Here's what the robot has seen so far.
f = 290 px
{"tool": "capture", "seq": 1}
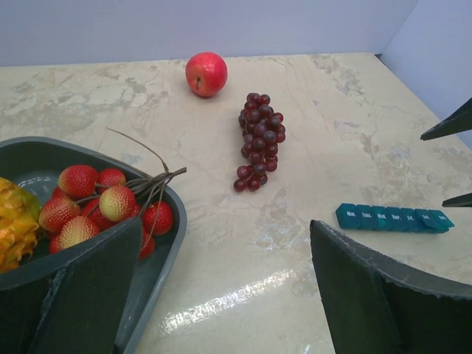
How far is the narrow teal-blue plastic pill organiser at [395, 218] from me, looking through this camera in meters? Roughly 0.468 m
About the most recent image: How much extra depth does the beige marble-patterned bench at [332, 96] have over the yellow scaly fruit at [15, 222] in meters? Roughly 0.400 m
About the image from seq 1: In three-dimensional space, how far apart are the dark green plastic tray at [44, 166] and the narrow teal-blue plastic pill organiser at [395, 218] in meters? Roughly 0.526 m
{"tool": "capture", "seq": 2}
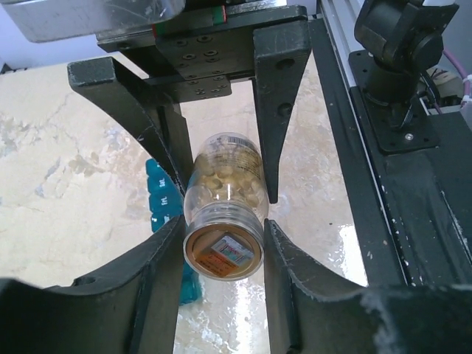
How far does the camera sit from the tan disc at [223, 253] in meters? Roughly 0.138 m
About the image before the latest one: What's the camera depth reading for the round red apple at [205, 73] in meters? Roughly 0.513 m
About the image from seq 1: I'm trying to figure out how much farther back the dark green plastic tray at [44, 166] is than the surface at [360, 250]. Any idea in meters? Roughly 0.274 m
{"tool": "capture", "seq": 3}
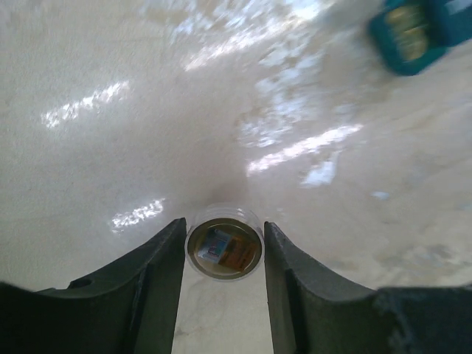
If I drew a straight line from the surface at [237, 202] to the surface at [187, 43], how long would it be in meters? Roughly 0.099 m
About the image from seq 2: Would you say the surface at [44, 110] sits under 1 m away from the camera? Yes
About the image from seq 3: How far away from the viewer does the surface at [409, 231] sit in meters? Roughly 0.211 m
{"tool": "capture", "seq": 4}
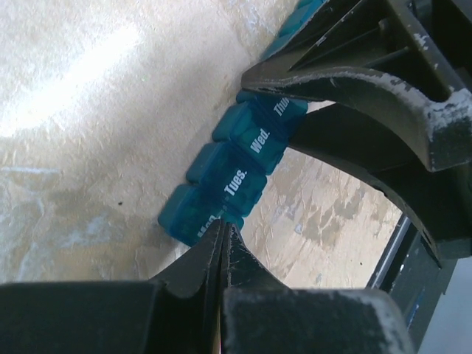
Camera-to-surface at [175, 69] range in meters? Roughly 0.157 m
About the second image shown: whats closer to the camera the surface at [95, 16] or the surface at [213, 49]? The surface at [95, 16]
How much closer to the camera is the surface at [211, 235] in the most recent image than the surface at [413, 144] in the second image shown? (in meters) 0.242 m
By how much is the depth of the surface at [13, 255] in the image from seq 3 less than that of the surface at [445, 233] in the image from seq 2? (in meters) 0.125 m
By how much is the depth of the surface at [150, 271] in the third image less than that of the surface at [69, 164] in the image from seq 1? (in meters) 0.287 m
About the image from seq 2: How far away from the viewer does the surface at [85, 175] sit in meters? Roughly 0.443 m
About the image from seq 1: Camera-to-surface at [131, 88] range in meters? Roughly 0.532 m
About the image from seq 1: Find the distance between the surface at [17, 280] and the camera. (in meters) Roughly 0.073 m
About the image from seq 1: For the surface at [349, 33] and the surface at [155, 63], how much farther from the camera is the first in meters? Roughly 0.176 m
